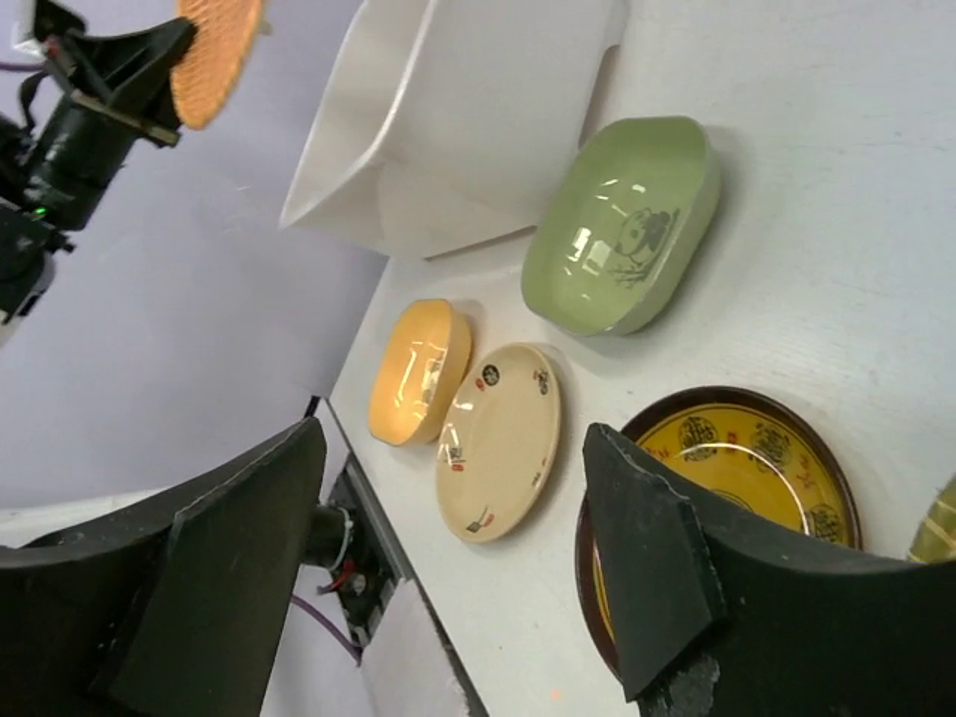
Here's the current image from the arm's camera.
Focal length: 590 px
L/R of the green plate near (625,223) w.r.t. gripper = Right.
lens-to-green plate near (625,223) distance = 16.1 inches.
